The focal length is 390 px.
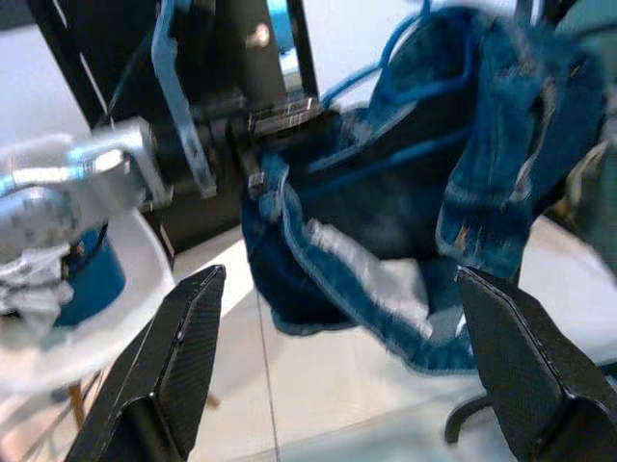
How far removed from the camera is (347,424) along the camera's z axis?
2.914 ft

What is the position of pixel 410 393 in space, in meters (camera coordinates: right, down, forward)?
(0.241, 0.398, 0.920)

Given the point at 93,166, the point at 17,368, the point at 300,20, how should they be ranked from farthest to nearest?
the point at 300,20 > the point at 17,368 > the point at 93,166

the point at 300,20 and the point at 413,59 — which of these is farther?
the point at 300,20

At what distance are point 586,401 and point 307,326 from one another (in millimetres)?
340

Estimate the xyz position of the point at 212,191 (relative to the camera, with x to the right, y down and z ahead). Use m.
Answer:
(-0.069, -0.025, 0.282)

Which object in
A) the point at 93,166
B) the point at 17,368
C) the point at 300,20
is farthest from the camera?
the point at 300,20

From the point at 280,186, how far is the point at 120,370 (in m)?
0.212

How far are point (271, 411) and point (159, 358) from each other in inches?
38.53

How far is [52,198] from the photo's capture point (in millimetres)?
245

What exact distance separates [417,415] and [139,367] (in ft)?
3.090

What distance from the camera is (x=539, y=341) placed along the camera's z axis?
2.98 inches

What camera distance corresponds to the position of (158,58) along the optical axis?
0.234m

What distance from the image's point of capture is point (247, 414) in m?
0.954

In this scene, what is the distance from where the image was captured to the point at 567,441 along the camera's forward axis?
6.8 centimetres

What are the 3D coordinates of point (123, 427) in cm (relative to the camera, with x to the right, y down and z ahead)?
(-3.1, 3.4, 6.4)

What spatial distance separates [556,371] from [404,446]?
2.951ft

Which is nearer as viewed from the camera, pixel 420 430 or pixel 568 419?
pixel 568 419

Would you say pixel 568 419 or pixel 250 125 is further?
pixel 250 125

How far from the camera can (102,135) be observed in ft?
0.849

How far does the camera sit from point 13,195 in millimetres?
238

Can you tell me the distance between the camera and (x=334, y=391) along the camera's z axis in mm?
962
